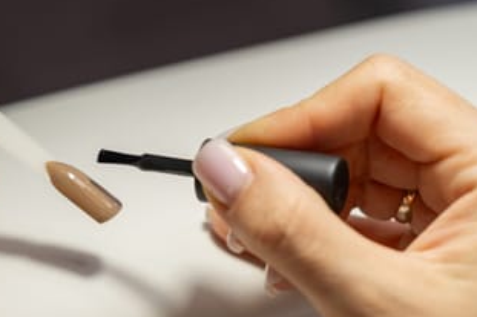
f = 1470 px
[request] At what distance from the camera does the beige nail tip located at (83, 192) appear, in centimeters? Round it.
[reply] 37
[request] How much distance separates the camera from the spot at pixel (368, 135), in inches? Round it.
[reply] 15
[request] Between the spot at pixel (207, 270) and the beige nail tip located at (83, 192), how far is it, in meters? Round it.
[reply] 0.04
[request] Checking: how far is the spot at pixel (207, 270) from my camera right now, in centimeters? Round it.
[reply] 39
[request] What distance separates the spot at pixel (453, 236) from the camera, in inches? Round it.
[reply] 13
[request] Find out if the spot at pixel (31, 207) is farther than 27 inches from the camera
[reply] no
